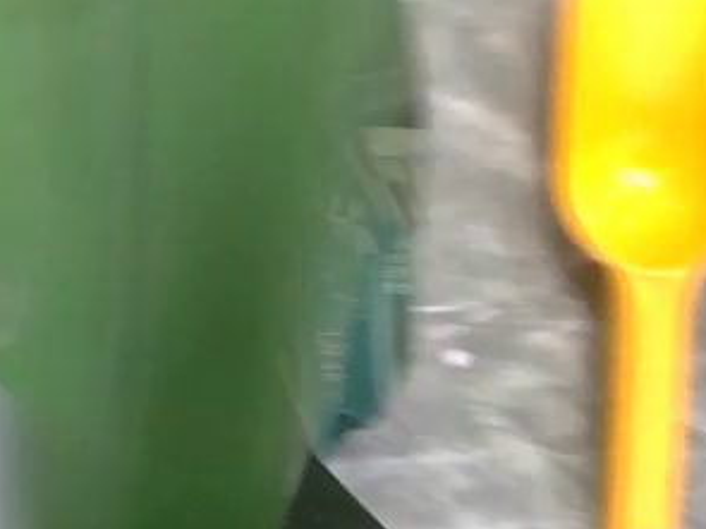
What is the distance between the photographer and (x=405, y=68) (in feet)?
1.09

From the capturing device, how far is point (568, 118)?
11.88 inches

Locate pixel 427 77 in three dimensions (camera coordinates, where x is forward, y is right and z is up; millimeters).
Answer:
(331, 25, 65)

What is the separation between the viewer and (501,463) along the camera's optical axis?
1.122ft

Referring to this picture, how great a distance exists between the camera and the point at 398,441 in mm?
338

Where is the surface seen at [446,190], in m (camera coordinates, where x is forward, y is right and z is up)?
(0.334, 0.032, 0.026)

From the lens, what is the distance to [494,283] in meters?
0.34

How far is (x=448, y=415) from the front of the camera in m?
0.34

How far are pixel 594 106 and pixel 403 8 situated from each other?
74mm

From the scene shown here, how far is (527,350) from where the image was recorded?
1.115ft

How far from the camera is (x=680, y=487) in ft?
1.14

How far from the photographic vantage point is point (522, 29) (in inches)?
13.08

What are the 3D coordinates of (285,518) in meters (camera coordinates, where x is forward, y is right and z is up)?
(0.088, -0.006, -0.024)
